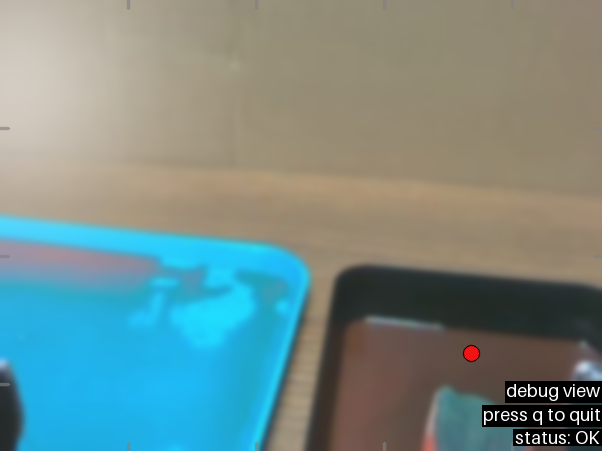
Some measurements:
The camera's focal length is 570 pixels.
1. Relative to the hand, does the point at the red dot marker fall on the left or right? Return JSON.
{"value": "right"}
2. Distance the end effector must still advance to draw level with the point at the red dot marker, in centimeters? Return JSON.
{"value_cm": 22.2}
